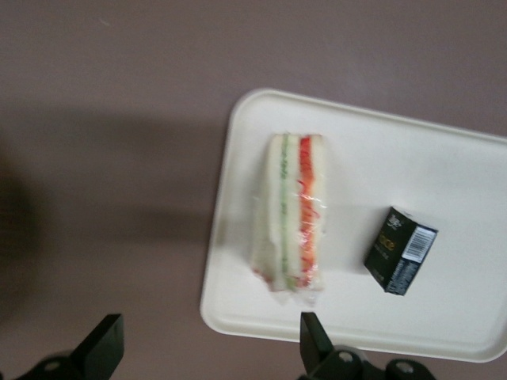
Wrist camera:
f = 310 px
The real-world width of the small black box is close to 51mm.
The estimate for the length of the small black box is 75mm.
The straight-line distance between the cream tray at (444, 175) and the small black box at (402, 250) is 100mm.
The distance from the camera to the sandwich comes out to 250mm.
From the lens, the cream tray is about 328mm away.
